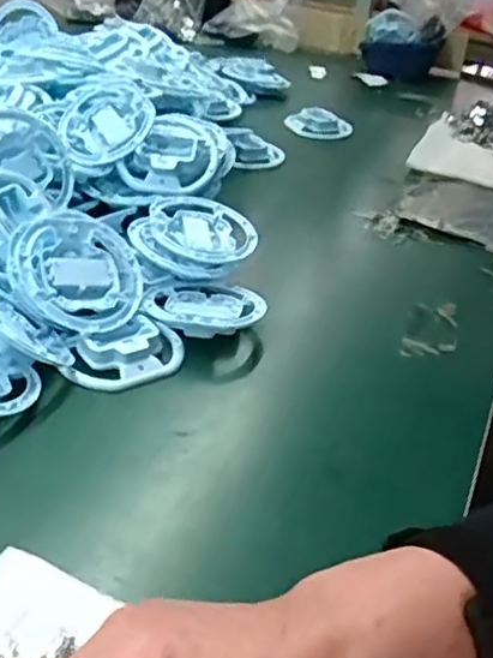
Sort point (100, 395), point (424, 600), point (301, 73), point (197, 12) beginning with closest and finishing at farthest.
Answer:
1. point (424, 600)
2. point (100, 395)
3. point (301, 73)
4. point (197, 12)

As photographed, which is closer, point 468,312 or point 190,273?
point 190,273

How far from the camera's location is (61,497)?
46.2 cm

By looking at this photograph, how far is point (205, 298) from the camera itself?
2.232 feet

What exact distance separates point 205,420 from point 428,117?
0.85 metres

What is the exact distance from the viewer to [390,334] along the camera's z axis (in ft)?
2.68

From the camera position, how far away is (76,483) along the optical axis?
0.47 metres

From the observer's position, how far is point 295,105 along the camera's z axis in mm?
1260

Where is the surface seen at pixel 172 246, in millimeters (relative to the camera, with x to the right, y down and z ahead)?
(-69, -75, 674)

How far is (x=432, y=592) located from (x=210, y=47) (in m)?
1.40

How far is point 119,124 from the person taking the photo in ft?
2.53

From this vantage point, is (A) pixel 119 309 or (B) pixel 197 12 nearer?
(A) pixel 119 309

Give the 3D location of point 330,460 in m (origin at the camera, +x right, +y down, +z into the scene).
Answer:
(0.060, 0.094, 0.520)

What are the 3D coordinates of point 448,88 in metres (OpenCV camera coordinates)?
(0.363, -0.433, 1.353)

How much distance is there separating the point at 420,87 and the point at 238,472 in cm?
101.9

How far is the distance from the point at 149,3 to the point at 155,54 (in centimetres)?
61.3

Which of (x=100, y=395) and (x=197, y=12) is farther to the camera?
(x=197, y=12)

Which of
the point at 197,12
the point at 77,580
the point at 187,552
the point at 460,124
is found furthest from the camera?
the point at 197,12

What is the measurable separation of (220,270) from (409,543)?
1.268 ft

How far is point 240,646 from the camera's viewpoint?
0.27 meters

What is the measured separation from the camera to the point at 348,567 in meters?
0.32

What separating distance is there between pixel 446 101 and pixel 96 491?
41.33 inches

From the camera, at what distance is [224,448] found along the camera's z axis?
0.52m
